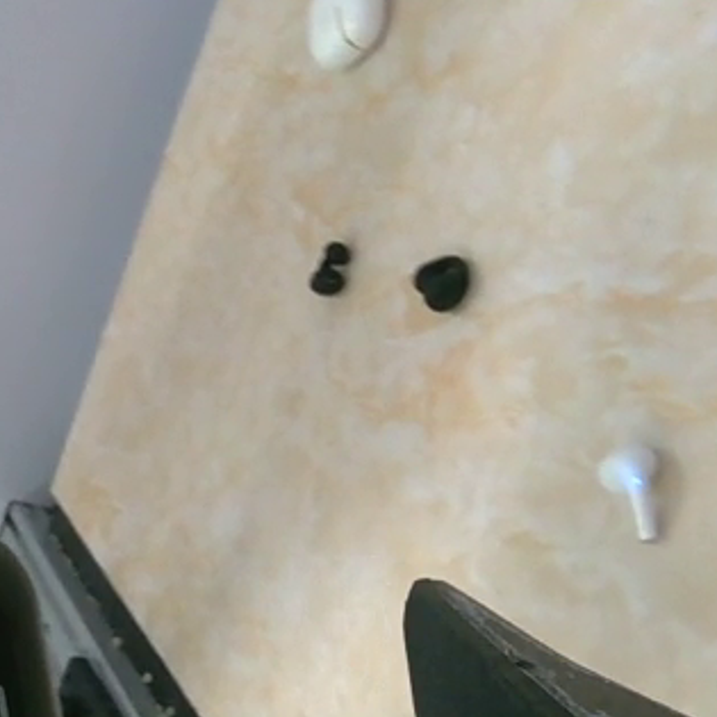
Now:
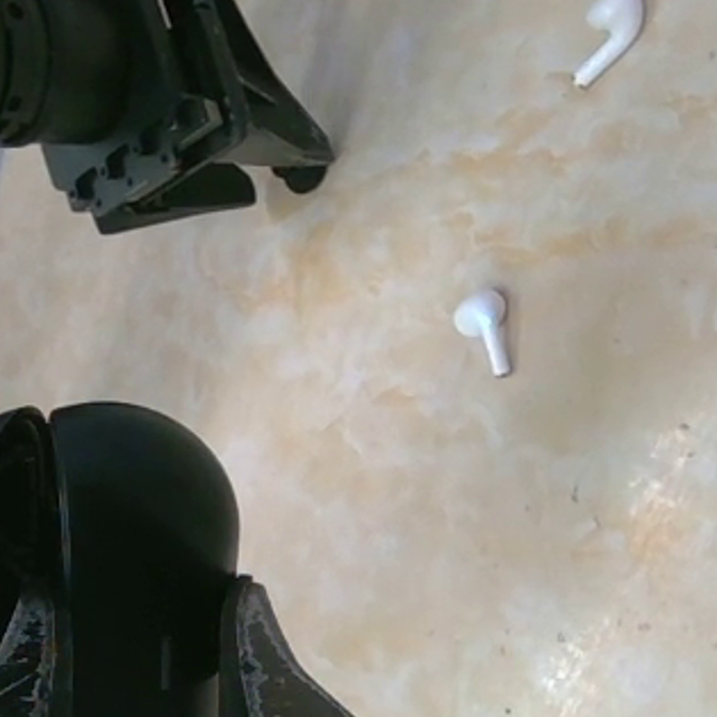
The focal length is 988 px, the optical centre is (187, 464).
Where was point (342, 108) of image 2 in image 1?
[490, 226]
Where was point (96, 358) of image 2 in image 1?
[215, 447]
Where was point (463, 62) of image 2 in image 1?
[628, 193]
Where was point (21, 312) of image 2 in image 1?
[145, 387]
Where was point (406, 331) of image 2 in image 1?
[544, 472]
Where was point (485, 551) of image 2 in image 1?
out of view
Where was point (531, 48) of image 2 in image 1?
[706, 187]
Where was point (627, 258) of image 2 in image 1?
out of view
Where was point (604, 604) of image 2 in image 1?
out of view
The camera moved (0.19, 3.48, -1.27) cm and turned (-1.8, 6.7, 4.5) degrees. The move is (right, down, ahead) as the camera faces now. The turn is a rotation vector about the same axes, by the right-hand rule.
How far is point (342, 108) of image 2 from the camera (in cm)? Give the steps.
Same point in image 1: (490, 226)
Lens distortion: small
Corrected for the turn = (490, 226) rotated by (1.8, -6.7, -4.5) degrees = (349, 182)
Parallax in y = 182 − 108 = 74 px
Pixels from centre = 182 − 464 = -282 px
Depth = (focal length × move down − pixels from centre × move ahead) / parallax = (988 × 3.48 − (-282) × (-1.27)) / 74 = (3438.24 − 358.14) / 74 = 3080.1 / 74 = 41.6 cm
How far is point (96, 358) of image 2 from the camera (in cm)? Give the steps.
Same point in image 1: (215, 447)
Lens distortion: small
Corrected for the turn = (215, 447) rotated by (1.8, -6.7, -4.5) degrees = (97, 418)
Parallax in y = 418 − 358 = 60 px
Pixels from centre = 418 − 464 = -46 px
Depth = (focal length × move down − pixels from centre × move ahead) / parallax = (988 × 3.48 − (-46) × (-1.27)) / 60 = (3438.24 − 58.42) / 60 = 3379.82 / 60 = 56.3 cm
